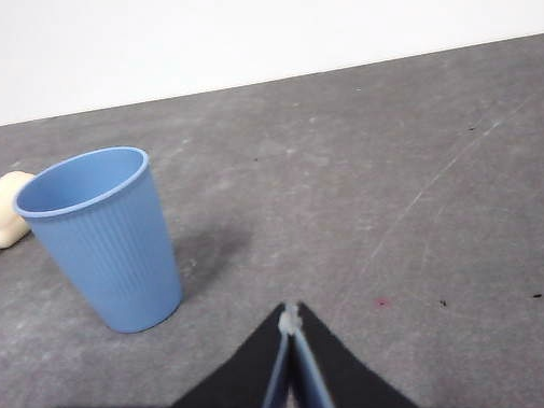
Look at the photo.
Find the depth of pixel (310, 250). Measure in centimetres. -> 36.5 cm, roughly.
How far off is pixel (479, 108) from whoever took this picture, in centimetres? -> 50.6 cm, roughly.
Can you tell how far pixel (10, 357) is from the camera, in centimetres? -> About 33.7 cm from the camera.
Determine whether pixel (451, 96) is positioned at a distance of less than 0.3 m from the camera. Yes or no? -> No.
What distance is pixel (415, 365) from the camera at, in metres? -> It's 0.255 m away.
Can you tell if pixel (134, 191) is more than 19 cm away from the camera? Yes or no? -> Yes.
